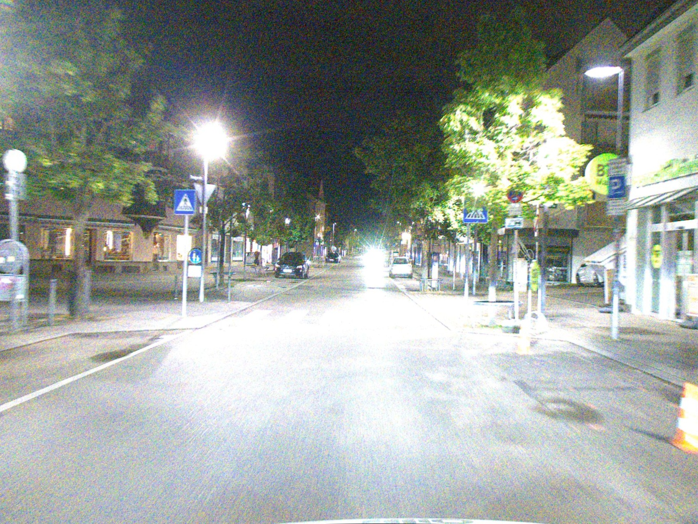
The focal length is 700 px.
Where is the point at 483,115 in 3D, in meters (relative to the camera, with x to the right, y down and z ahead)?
(3.07, -3.19, 15.94)

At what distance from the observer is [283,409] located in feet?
24.5

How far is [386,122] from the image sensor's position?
108 ft

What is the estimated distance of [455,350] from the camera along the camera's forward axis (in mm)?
12029

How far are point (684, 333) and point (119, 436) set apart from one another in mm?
11844

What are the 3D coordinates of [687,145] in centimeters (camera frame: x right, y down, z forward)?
(792, -259, 1611)

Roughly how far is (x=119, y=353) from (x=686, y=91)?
45.5 ft

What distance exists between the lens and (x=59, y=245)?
4657cm

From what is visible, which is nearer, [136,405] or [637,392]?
[136,405]

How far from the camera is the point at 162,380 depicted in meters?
9.18

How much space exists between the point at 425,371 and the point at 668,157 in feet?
35.5

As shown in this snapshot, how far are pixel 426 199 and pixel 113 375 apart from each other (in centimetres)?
2294

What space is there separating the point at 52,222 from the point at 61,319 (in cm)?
2743

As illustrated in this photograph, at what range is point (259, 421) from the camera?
6.84 m

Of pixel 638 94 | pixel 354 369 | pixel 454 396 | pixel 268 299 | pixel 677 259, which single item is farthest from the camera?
pixel 268 299

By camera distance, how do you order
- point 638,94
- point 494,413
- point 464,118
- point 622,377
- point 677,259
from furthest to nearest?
point 638,94, point 677,259, point 464,118, point 622,377, point 494,413

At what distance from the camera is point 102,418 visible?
7028 mm

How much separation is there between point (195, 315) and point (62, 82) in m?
6.62

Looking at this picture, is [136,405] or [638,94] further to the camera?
[638,94]

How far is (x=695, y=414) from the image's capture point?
709cm

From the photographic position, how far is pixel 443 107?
16827 mm

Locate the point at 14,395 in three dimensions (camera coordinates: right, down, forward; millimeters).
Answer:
(-3692, 1407, 7978)

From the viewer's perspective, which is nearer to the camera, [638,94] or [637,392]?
[637,392]
